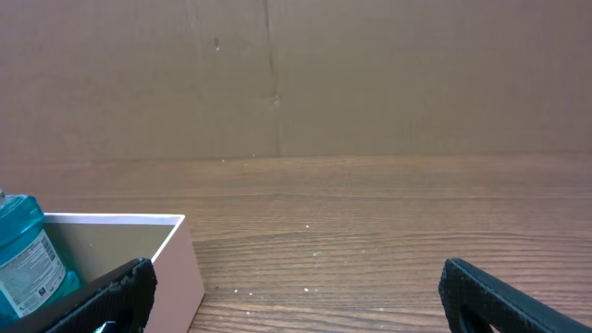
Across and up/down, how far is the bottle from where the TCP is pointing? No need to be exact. left 9 in; down 5 in
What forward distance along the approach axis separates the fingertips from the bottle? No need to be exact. 5 in
